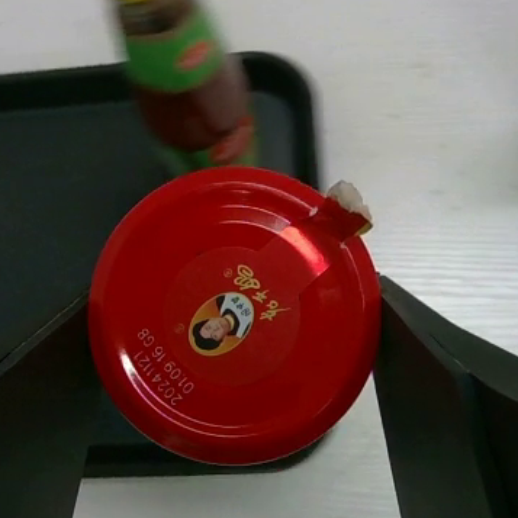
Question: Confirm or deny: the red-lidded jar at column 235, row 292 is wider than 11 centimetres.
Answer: No

